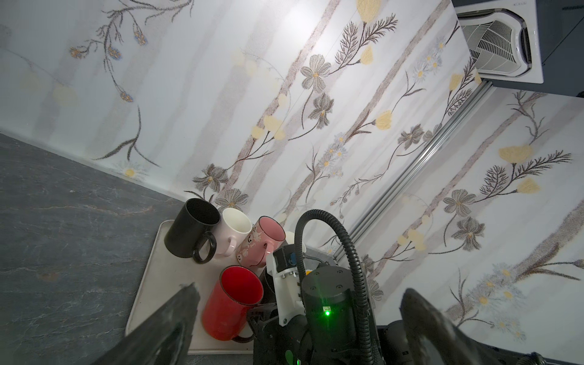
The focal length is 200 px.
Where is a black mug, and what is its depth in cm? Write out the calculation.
Pixel: (189, 233)
Opposite edges: (175, 219), (216, 243)
Size in pixels = sqrt((216 - 175)^2 + (243 - 219)^2) = 48 px
True size ≈ 9.9 cm
Depth = focal length * true size / size in pixels = 200 * 9.9 / 48 = 41.2 cm
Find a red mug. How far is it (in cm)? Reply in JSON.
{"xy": [238, 290], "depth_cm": 41.8}
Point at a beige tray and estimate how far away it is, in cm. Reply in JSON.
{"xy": [171, 271], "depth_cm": 40.8}
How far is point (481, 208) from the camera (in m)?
0.69
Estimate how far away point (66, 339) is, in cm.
25.6
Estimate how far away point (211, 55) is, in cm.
50.4
